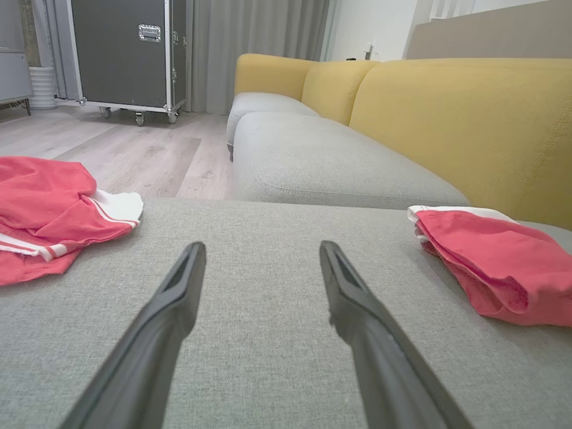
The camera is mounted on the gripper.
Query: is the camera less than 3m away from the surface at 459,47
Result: Yep
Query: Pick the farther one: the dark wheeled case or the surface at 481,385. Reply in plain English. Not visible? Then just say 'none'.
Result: I'd go with the dark wheeled case.
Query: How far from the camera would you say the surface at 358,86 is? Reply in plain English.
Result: I'd say 1.65m.
